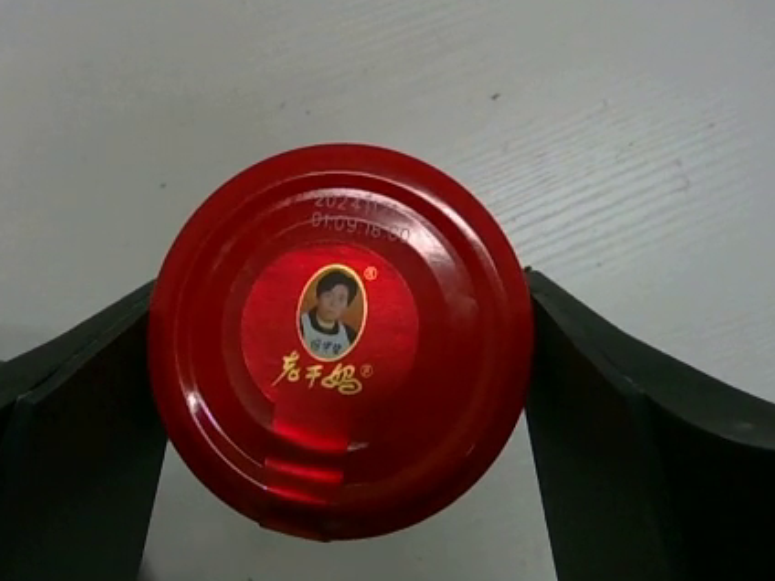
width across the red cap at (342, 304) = 2.4 in
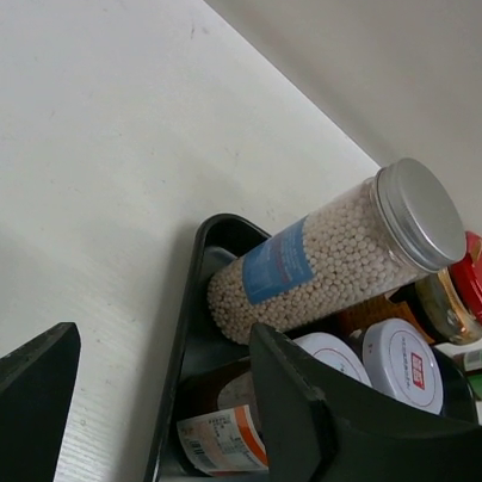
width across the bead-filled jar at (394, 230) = 2.2 in
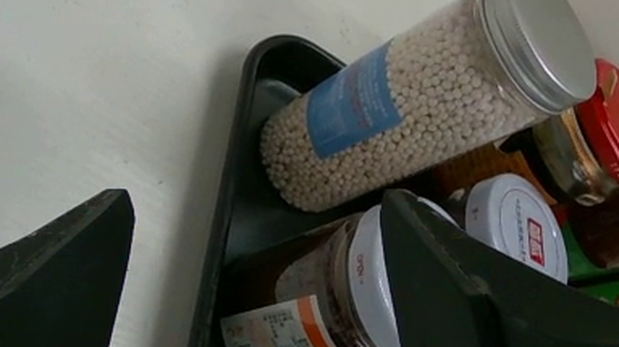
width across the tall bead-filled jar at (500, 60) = 2.1 in
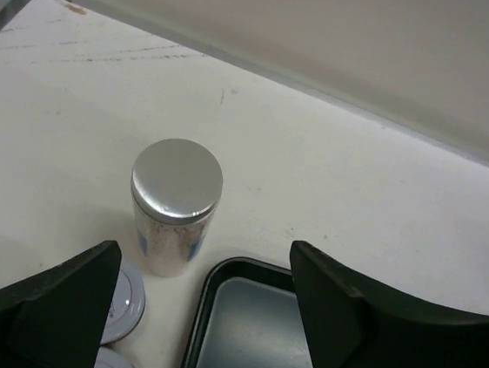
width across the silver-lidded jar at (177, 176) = 2.0 in
